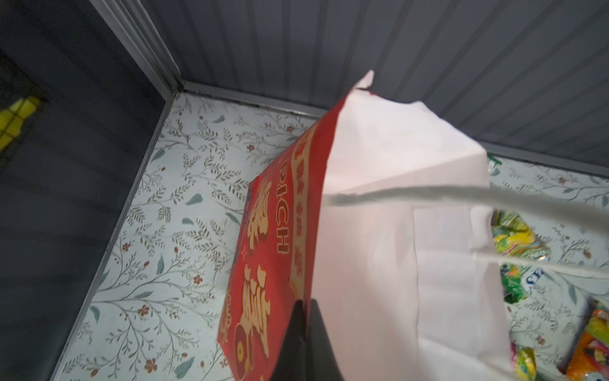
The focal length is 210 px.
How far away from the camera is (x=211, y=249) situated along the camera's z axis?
380 millimetres

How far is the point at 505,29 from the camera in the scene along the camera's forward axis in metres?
0.291

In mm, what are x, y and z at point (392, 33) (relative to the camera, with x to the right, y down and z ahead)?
(133, -221, 322)

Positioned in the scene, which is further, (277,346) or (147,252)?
(147,252)

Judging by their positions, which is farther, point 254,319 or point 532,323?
point 532,323

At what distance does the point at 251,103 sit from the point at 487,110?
1.570 feet

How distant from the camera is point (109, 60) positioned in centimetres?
35.1

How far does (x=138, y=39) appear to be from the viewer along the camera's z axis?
14.59 inches

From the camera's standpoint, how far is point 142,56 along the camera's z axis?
394 mm

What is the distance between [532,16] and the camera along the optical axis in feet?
0.901

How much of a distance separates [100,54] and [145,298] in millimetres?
371

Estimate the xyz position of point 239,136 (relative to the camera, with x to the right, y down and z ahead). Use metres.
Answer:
(-0.135, -0.104, 0.444)

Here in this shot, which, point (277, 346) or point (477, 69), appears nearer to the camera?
point (277, 346)

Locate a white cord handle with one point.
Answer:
(428,192)

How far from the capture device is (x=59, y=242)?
0.329 meters

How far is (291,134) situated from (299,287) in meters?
0.395

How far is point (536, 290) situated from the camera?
1.304 ft

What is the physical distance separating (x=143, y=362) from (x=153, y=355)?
0.051 ft
